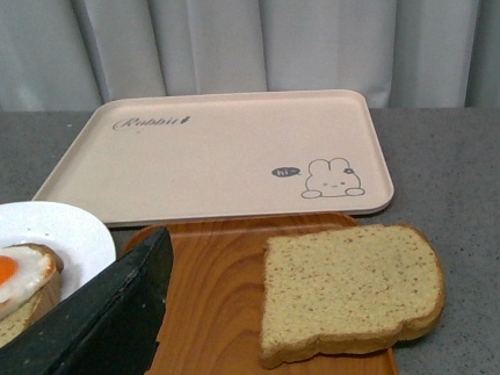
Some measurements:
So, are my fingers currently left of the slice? Yes.
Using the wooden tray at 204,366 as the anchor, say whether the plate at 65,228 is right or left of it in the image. Left.
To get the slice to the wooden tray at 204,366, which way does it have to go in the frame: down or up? Down.
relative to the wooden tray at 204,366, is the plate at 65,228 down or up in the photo Up.
